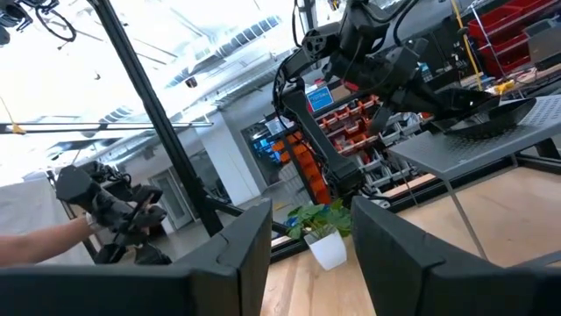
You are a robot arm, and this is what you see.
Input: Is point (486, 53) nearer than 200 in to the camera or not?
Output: Yes
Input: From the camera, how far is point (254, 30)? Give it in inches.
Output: I'd estimate 159.4 in.
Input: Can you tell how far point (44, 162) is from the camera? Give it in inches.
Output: 173.6 in, roughly.
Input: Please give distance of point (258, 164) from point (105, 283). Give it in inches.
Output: Straight line: 212.6 in.
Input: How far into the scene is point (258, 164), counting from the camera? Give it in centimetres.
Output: That's 541.7 cm.
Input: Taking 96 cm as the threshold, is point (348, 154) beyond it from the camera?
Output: Yes
